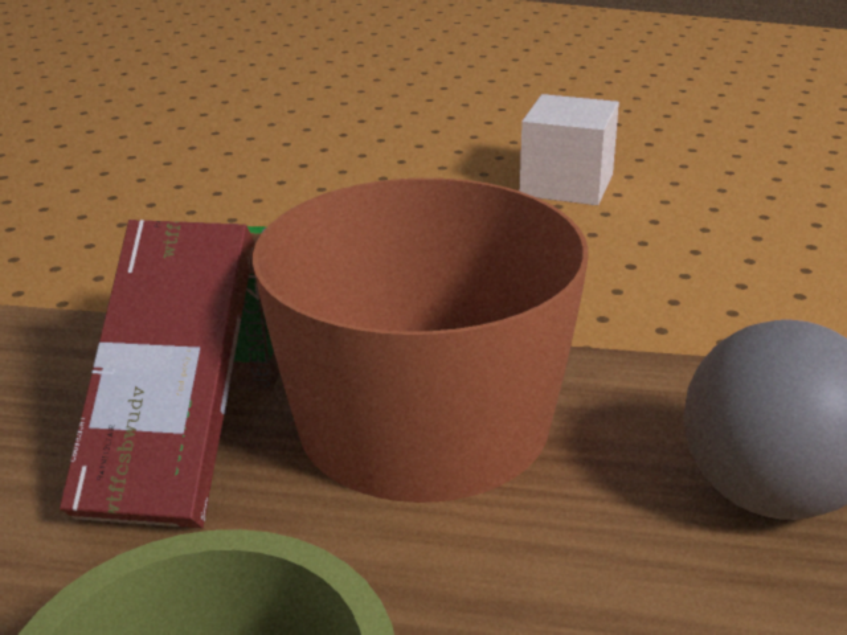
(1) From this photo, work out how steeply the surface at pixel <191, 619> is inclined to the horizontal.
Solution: 90°
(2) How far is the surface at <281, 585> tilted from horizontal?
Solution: 90°
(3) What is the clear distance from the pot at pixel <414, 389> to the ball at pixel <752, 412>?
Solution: 0.04 meters
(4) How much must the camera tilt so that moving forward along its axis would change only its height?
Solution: 59°
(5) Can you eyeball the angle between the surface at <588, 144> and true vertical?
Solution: 0°
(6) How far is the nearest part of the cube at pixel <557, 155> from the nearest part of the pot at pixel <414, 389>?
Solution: 0.15 meters
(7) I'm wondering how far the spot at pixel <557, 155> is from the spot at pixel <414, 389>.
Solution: 0.26 meters
